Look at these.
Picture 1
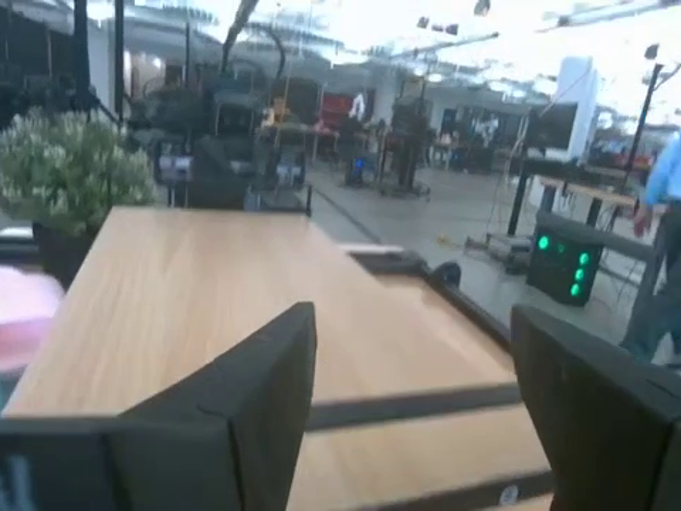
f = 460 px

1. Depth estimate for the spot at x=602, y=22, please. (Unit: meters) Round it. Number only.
3.5
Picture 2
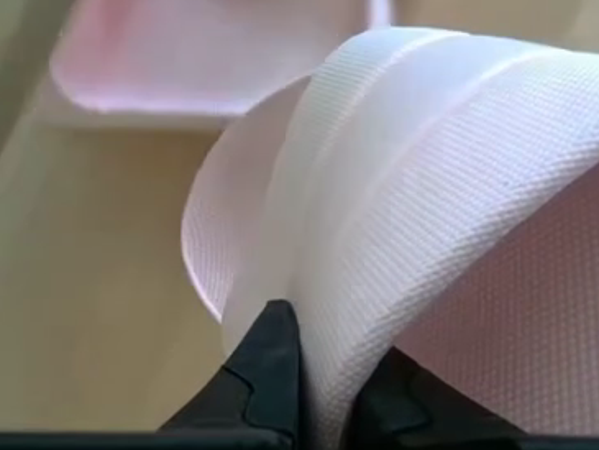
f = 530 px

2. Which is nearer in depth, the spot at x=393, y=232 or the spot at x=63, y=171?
spot at x=393, y=232
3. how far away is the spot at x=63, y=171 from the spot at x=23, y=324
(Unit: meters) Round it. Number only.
0.1
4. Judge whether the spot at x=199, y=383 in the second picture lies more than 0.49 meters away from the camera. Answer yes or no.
No.
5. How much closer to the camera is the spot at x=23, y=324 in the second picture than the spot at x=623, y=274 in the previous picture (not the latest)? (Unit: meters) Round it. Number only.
3.1
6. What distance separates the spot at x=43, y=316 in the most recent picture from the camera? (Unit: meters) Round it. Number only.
0.3
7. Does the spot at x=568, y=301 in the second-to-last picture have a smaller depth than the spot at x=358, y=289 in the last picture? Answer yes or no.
No.
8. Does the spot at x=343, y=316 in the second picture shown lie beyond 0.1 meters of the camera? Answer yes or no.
No.
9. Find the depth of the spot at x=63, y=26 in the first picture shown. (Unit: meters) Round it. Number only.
2.0
